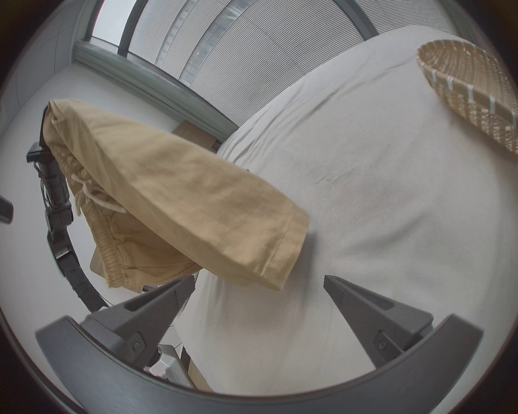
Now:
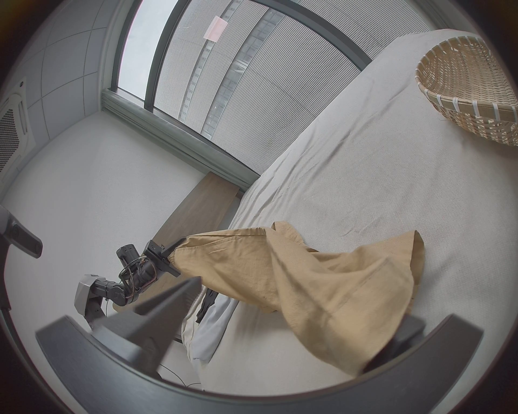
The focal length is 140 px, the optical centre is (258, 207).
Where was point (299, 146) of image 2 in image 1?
[284, 100]
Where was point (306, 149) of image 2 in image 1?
[290, 103]
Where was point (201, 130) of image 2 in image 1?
[179, 76]
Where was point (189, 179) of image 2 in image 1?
[162, 128]
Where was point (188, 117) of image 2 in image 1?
[165, 62]
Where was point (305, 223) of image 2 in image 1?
[279, 171]
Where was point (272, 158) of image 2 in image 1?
[254, 111]
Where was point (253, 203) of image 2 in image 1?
[229, 155]
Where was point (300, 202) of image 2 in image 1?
[276, 152]
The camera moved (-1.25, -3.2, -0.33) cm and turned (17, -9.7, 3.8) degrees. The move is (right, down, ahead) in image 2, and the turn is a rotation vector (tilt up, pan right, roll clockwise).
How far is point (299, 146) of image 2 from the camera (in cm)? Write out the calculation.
In image 1: (284, 100)
Lens distortion: too large to triangulate
Depth ~ 79.1 cm
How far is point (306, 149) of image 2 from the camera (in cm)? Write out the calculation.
In image 1: (290, 103)
Lens distortion: too large to triangulate
Depth ~ 65.1 cm
